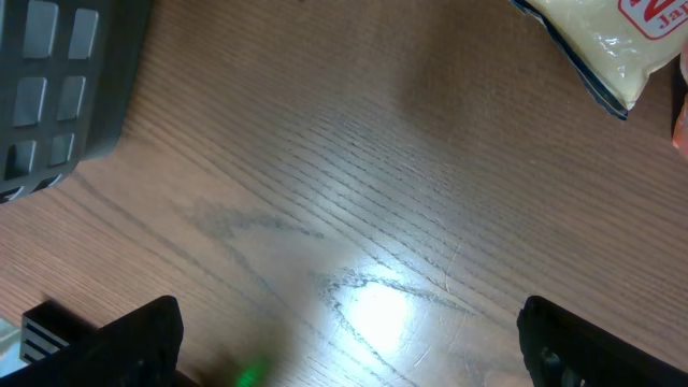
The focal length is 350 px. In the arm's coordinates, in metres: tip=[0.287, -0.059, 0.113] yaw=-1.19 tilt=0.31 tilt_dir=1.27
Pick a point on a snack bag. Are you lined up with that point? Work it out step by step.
Snack bag: pixel (619, 37)
Going straight down, the gripper lands at: (393, 199)
Error right in the picture ≈ 0.087 m
Error up in the picture ≈ 0.082 m
Picture right, in the arm's axes = (cos(yaw), sin(yaw)) = (cos(-1.19), sin(-1.19)) = (0.372, -0.928)
Picture up, in the arm's axes = (-sin(yaw), cos(yaw)) = (0.928, 0.372)
Move = error right * picture right + error up * picture up = 0.087 * (0.372, -0.928) + 0.082 * (0.928, 0.372) = (0.108, -0.050) m
Goal = tip + move = (0.287, -0.059) + (0.108, -0.050) = (0.395, -0.109) m
Length of the move = sqrt(0.108^2 + (-0.050)^2) = 0.119 m
Lined up (within 0.02 m)? 0.119 >= 0.02, so no
